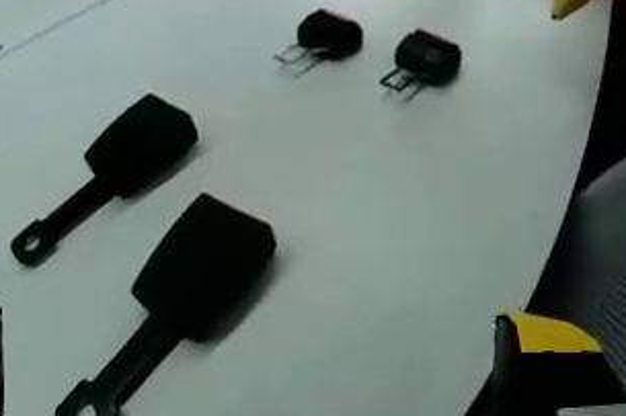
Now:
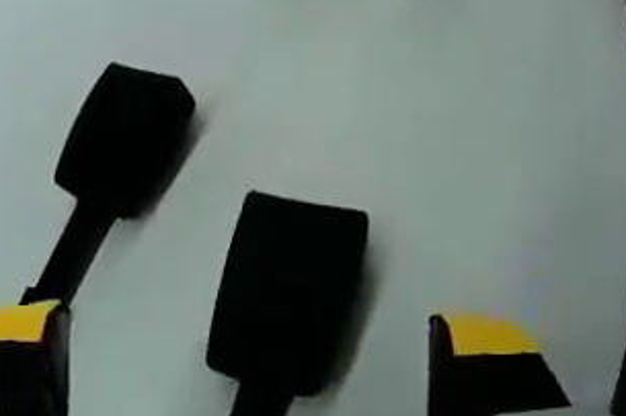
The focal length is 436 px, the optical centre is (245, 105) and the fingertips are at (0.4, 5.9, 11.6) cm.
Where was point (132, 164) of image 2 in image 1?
[139, 160]
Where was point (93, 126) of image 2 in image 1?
[122, 130]
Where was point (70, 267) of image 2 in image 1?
[71, 217]
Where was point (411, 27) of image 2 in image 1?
[379, 131]
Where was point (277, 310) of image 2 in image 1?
[189, 268]
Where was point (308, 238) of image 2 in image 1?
[226, 231]
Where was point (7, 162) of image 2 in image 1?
[54, 140]
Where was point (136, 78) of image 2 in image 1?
[162, 108]
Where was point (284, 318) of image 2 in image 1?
[191, 274]
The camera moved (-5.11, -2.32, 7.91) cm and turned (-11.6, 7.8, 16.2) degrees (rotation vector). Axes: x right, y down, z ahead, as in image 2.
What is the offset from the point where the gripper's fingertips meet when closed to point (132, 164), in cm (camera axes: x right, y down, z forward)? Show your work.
Same point in image 1: (139, 160)
Lens distortion: small
Without the rotation = (139, 160) rotated by (11.6, -7.8, -16.2) degrees = (84, 110)
Parallax in y = 110 − 164 = -54 px
Pixels from centre = 110 − 105 = 5 px
Depth = (focal length × move down − pixels from centre × move ahead) / parallax = (436 × (-2.32) − 5 × 7.91) / (-54) = (-1011.52 − 39.55) / (-54) = -1051.07 / (-54) = 19.5 cm
Right of the camera ≈ -5.2 cm
Down from the camera ≈ 2.7 cm
From the fingertips = (right, down, depth) − fingertips = (-5.2, 2.7, 19.5) − (0.4, 5.9, 11.6) = (-5.6, -3.2, 7.9) cm
Would closing now pinch that exact spot? no
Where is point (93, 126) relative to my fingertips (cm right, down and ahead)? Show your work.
Same point in image 1: (122, 130)
Lens distortion: small
Without the rotation = (122, 130) rotated by (11.6, -7.8, -16.2) degrees = (55, 85)
Parallax in y = 85 − 126 = -41 px
Pixels from centre = 85 − 105 = -20 px
Depth = (focal length × move down − pixels from centre × move ahead) / parallax = (436 × (-2.32) − (-20) × 7.91) / (-41) = (-1011.52 − (-158.2)) / (-41) = -853.32 / (-41) = 20.8 cm
Right of the camera ≈ -7.6 cm
Down from the camera ≈ 1.0 cm
From the fingertips = (right, down, depth) − fingertips = (-7.6, 1.0, 20.8) − (0.4, 5.9, 11.6) = (-8.0, -4.9, 9.2) cm
Would closing now pinch that exact spot? no
